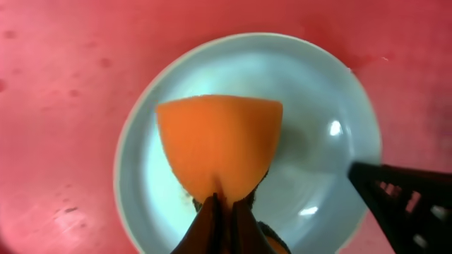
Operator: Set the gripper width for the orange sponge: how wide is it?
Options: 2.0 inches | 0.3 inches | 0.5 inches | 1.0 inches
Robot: 2.0 inches
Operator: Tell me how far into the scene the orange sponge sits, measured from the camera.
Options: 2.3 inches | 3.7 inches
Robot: 3.7 inches
